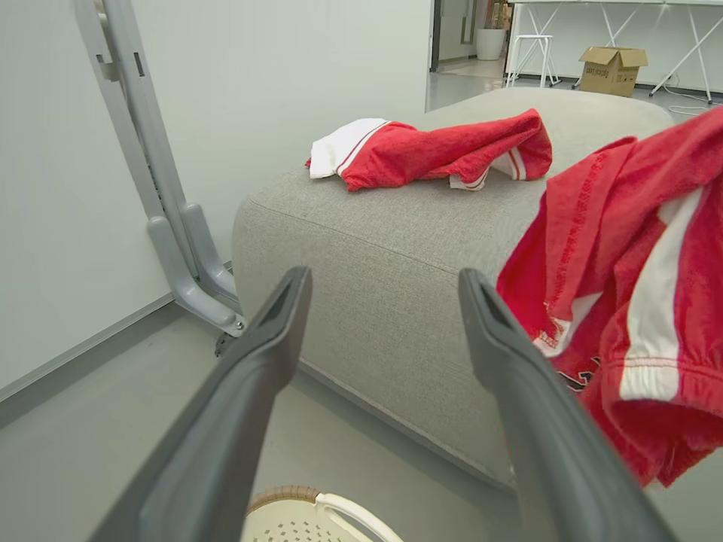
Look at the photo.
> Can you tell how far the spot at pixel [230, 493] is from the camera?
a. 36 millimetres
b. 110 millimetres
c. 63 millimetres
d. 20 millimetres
c.
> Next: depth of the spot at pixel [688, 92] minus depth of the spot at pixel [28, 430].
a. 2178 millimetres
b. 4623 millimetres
a.
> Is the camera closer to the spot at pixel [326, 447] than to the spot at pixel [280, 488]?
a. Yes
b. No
b.
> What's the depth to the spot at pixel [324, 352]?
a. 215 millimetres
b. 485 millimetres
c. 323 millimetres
b.
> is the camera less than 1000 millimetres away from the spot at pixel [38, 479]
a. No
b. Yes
b.
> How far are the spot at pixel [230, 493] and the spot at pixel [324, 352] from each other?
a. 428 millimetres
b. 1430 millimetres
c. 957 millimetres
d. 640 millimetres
a.
